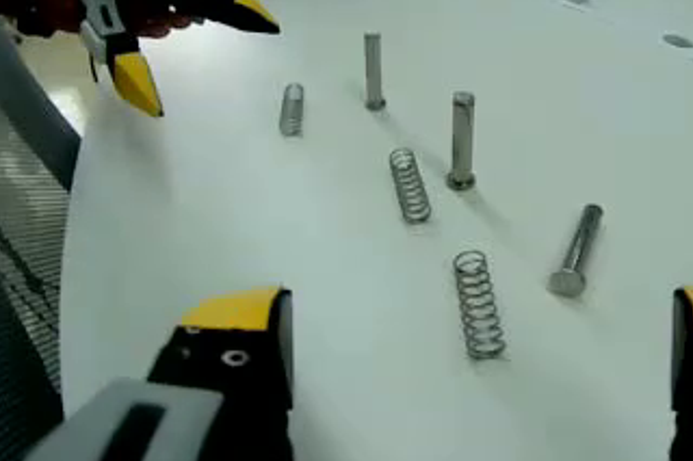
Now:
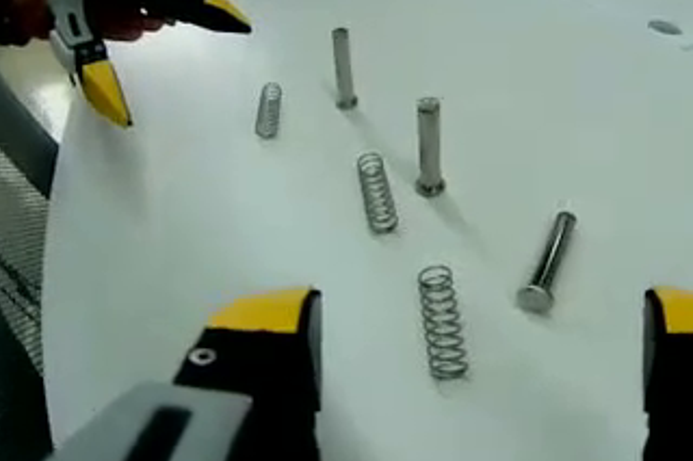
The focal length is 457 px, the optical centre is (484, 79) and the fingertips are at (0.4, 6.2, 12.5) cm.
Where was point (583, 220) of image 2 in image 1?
[607, 212]
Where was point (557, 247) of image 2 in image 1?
[586, 236]
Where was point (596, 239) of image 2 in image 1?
[619, 231]
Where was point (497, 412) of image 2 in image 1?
[527, 393]
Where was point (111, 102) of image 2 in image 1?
[143, 93]
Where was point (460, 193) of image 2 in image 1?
[486, 189]
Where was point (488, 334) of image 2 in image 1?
[520, 317]
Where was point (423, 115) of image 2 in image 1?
[458, 109]
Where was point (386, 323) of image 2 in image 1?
[420, 306]
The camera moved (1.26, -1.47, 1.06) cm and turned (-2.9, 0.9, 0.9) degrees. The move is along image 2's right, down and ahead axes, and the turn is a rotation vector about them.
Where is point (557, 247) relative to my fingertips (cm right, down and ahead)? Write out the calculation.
In image 1: (586, 236)
Lens distortion: small
With the camera's turn undone = (586, 236) rotated by (2.9, -0.9, -0.9) degrees = (579, 209)
Disparity in y = 209 − 247 = -38 px
Pixels from centre = 209 − 79 = 130 px
Depth = (focal length × move down − pixels from centre × move ahead) / disparity = (457 × (-1.47) − 130 × 1.06) / (-38) = (-671.79 − 137.8) / (-38) = -809.59 / (-38) = 21.3 cm
Right of the camera ≈ 3.6 cm
Down from the camera ≈ 8.3 cm
Offset = (right, down, depth) − fingertips = (3.6, 8.3, 21.3) − (0.4, 6.2, 12.5) = (3.2, 2.1, 8.8) cm
Between the fingers? no
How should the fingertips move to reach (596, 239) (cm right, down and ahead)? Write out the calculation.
In image 1: (619, 231)
Lens distortion: large, but it has little effect on this depth
With the camera's turn undone = (619, 231) rotated by (2.9, -0.9, -0.9) degrees = (611, 203)
Disparity in y = 203 − 239 = -36 px
Pixels from centre = 203 − 79 = 124 px
Depth = (focal length × move down − pixels from centre × move ahead) / disparity = (457 × (-1.47) − 124 × 1.06) / (-36) = (-671.79 − 131.44) / (-36) = -803.23 / (-36) = 22.3 cm
Right of the camera ≈ 5.9 cm
Down from the camera ≈ 8.3 cm
Offset = (right, down, depth) − fingertips = (5.9, 8.3, 22.3) − (0.4, 6.2, 12.5) = (5.5, 2.1, 9.8) cm
Between the fingers? no
